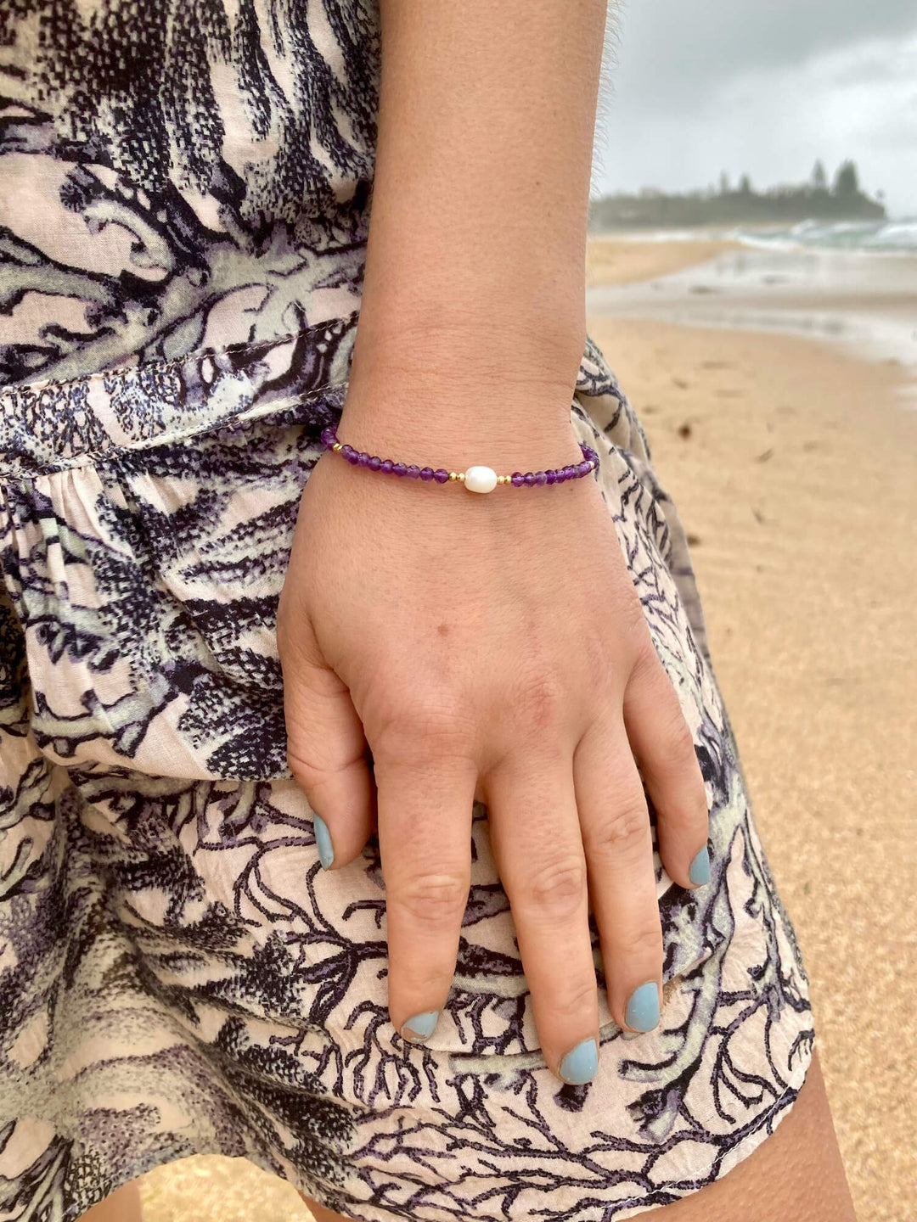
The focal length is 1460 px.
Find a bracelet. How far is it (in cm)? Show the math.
Location: (469, 475)
Endpoints: (324, 444), (588, 473)
Apparent size = √((588 − 324)² + (473 − 444)²) = 266 px
Physical size ≈ 6.3 cm
Depth = focal length × physical size ÷ apparent size = 1460 × 6.3 ÷ 266 = 34.6 cm
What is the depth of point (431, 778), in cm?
33.5
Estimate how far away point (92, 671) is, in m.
0.359
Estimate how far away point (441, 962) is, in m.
0.348
